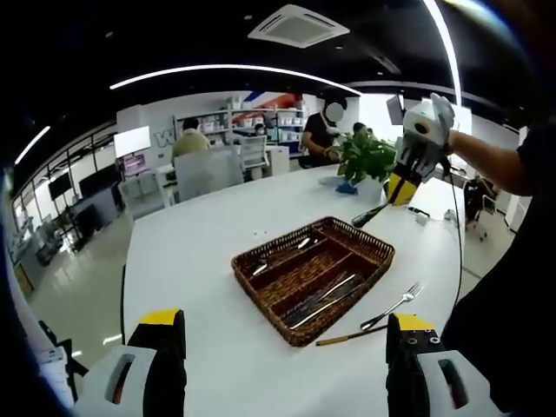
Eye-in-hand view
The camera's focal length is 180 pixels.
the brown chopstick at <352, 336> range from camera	11.3 in.
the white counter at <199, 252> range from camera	20.7 in.
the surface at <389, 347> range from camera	3.0 in.
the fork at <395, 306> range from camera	13.0 in.
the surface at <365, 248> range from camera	19.7 in.
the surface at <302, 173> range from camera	51.0 in.
